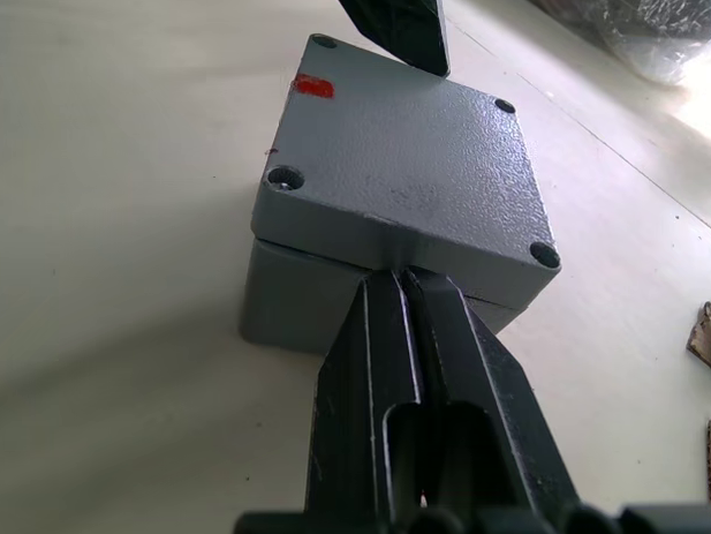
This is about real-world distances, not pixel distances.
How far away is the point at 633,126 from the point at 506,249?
0.309 metres

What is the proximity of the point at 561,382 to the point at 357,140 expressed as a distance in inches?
4.44

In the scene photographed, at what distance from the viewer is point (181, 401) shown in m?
0.114

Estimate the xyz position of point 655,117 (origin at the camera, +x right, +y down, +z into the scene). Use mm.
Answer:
(241, -120, 360)

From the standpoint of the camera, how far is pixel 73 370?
0.364 ft

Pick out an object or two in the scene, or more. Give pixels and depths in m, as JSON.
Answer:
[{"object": "box", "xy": [331, 295], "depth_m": 0.110}]

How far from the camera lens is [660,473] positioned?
14.8 cm

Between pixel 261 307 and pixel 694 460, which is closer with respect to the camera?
pixel 261 307

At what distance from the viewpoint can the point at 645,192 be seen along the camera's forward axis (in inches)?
10.82

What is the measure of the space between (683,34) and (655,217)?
0.231 m

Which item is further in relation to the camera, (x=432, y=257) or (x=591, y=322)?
(x=591, y=322)

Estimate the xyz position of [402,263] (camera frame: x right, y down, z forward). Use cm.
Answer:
(1.0, -0.1, 10.1)

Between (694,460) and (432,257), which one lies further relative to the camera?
(694,460)

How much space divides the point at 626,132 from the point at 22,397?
0.374 m

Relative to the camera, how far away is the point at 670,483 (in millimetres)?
146

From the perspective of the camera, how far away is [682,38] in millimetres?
378

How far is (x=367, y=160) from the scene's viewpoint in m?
0.104

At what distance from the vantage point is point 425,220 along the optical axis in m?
0.096
